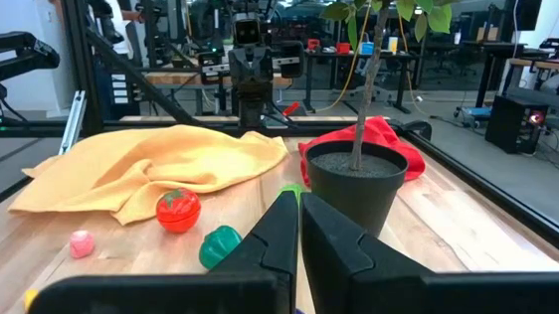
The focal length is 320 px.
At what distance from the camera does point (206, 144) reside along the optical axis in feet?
2.092

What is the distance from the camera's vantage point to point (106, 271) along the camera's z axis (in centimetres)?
33.9

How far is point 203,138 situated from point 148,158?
0.119 m

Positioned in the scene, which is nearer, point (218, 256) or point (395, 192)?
point (218, 256)

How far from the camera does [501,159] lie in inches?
122.61

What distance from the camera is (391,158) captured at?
1.358ft

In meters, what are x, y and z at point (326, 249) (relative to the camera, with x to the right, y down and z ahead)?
(0.011, 0.021, 0.073)

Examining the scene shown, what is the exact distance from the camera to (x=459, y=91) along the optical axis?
16.546 ft

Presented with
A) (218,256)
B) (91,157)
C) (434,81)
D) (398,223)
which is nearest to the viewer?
(218,256)

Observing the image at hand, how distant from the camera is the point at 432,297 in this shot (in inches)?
1.41

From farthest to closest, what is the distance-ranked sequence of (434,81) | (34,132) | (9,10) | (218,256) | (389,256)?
(434,81) > (9,10) > (34,132) > (218,256) > (389,256)

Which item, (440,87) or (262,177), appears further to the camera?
(440,87)

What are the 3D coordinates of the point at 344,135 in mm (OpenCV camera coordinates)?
(137, -45, 686)

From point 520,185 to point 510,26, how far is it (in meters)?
2.577

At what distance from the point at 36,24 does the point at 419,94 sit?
5.094 meters

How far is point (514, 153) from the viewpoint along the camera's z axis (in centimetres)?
327.9

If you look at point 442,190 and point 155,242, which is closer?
point 155,242

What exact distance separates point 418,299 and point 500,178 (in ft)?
10.795

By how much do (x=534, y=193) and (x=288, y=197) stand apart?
314.9 centimetres

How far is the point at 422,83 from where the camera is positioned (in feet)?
16.281

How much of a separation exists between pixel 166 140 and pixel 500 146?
382.0cm

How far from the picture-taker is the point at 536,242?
406mm

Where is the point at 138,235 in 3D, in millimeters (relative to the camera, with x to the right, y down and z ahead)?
(-173, 97, 397)
